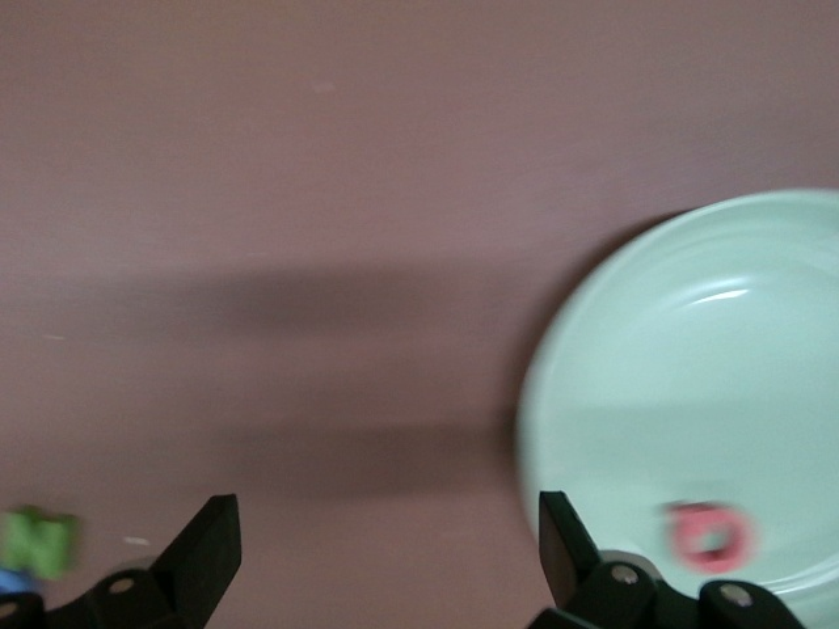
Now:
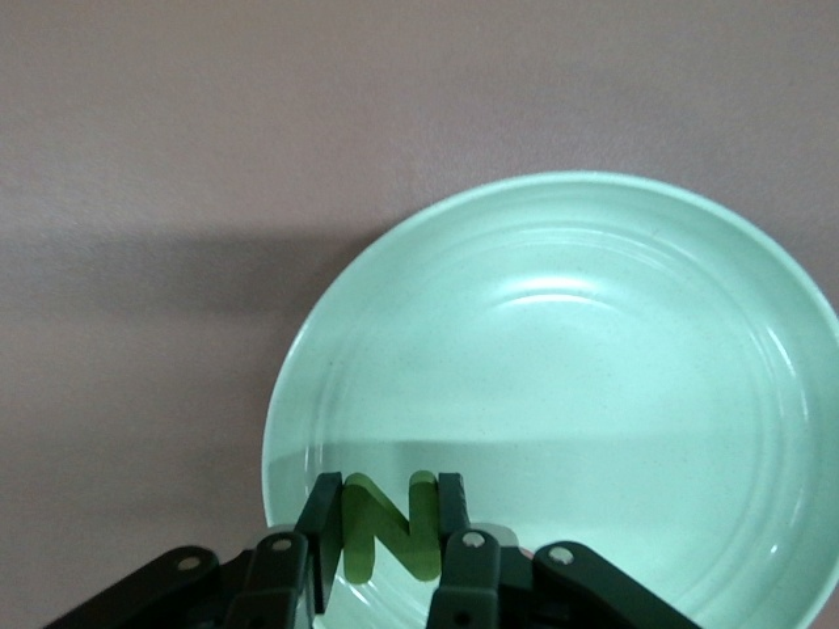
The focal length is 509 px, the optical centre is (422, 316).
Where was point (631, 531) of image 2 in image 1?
[815, 474]
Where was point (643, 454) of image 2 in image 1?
[821, 410]
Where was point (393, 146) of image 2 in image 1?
[605, 183]
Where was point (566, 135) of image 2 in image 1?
[741, 163]
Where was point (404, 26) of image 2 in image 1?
[609, 94]
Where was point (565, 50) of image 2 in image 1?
[736, 99]
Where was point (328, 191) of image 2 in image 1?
[556, 222]
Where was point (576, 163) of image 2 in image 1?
[749, 184]
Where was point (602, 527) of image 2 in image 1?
[790, 472]
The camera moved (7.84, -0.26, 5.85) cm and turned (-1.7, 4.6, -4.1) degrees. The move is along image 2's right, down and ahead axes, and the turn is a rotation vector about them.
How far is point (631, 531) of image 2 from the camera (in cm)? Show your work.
In image 1: (815, 474)
Lens distortion: small
Corrected for the turn = (815, 474) rotated by (1.7, -4.6, 4.1) degrees = (740, 474)
Parallax in x = 740 − 631 = 109 px
Pixels from centre = 740 − 422 = 318 px
Depth = (focal length × move right − pixels from centre × move ahead) / parallax = (509 × 7.84 − 318 × 5.85) / 109 = (3990.56 − 1860.3) / 109 = 2130.26 / 109 = 19.5 cm
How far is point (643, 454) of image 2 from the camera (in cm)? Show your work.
In image 1: (821, 410)
Lens distortion: small
Corrected for the turn = (821, 410) rotated by (1.7, -4.6, 4.1) degrees = (750, 415)
Parallax in x = 750 − 643 = 107 px
Pixels from centre = 750 − 422 = 328 px
Depth = (focal length × move right − pixels from centre × move ahead) / parallax = (509 × 7.84 − 328 × 5.85) / 107 = (3990.56 − 1918.8) / 107 = 2071.76 / 107 = 19.4 cm
